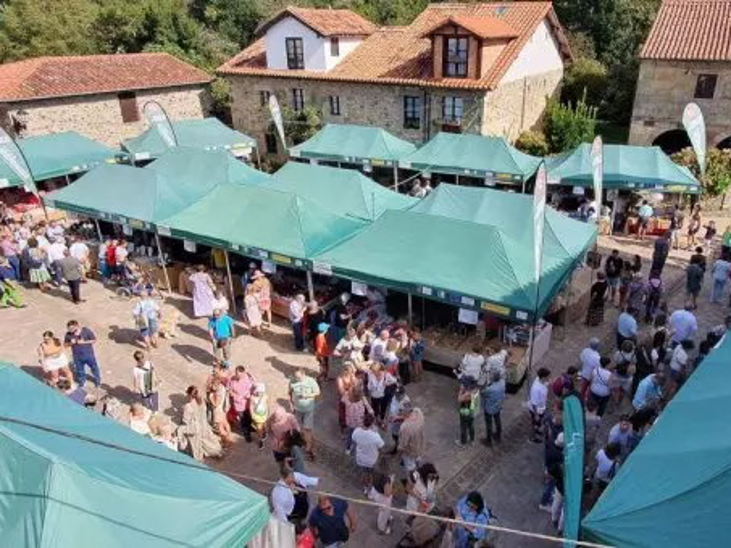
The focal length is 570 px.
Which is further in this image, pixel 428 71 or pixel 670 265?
pixel 428 71

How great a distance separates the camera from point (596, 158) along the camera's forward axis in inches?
433

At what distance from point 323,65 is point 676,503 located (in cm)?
2140

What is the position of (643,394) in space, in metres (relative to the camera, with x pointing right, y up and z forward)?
(3.77, -1.63, 7.36)

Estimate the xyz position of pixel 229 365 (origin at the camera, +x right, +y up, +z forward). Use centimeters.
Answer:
(-234, -160, 1034)

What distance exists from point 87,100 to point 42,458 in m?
21.9

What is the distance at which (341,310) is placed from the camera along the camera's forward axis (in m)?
10.9

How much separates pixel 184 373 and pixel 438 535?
19.5 feet

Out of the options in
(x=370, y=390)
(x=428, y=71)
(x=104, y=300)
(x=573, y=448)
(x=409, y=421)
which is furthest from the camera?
(x=428, y=71)

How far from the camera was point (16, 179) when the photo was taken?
17433 mm

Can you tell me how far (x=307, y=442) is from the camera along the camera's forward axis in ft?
26.3

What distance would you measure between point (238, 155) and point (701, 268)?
1691 cm

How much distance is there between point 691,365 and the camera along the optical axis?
30.0 ft

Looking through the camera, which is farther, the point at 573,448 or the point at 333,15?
the point at 333,15

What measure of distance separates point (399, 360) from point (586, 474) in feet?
11.6

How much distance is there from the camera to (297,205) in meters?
11.5

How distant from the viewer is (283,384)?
1003 centimetres

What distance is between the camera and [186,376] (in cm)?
1040

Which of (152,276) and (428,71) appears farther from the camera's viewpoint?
(428,71)

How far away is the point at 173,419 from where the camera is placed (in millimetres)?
9287

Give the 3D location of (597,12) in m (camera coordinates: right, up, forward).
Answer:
(14.00, 15.79, 32.93)

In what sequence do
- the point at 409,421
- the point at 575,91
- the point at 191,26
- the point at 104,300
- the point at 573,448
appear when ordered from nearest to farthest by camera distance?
the point at 573,448 → the point at 409,421 → the point at 104,300 → the point at 575,91 → the point at 191,26

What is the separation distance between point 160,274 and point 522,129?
15.5 m
